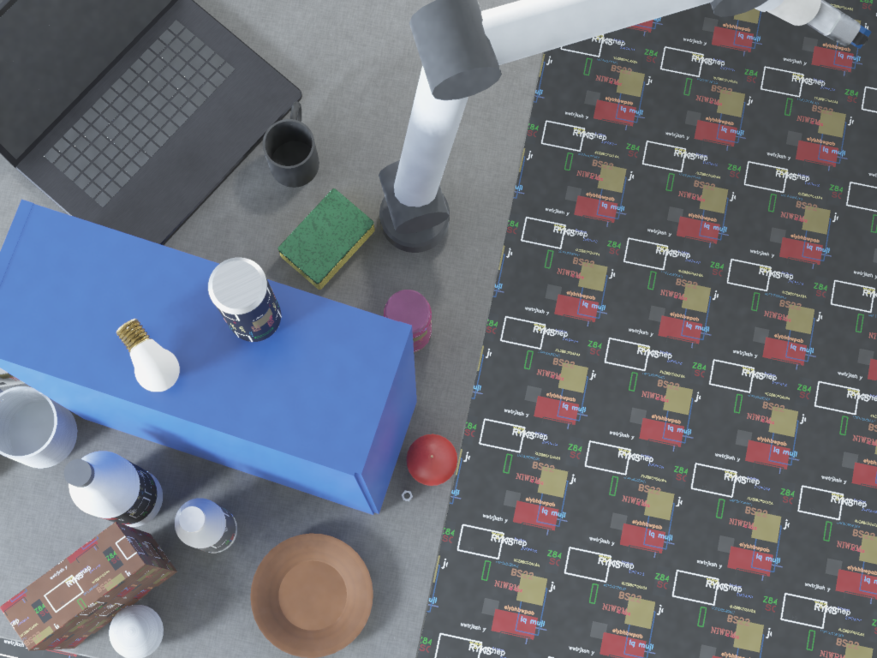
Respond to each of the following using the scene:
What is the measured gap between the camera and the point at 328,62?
198.3 cm

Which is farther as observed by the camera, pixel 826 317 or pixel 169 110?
pixel 826 317

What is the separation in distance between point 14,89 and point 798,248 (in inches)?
60.12

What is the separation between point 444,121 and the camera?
4.958ft

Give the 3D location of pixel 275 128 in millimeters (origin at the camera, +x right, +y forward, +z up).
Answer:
(-216, 1885, 265)

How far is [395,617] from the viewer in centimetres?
182.6

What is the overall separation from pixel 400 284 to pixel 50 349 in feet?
2.01

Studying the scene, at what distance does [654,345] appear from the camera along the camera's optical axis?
2.69 meters

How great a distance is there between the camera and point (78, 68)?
6.306 feet

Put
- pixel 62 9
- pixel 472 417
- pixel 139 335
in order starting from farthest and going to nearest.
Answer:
pixel 472 417, pixel 62 9, pixel 139 335

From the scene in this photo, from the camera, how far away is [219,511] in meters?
1.73

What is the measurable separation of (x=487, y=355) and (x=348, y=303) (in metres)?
0.81

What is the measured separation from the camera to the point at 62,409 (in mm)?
1823

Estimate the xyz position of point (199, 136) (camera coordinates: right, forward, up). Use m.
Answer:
(-0.326, 1.946, 0.262)

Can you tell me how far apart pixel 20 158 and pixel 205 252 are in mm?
283

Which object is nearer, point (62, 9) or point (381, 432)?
point (381, 432)

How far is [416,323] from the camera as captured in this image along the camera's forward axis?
1.78m
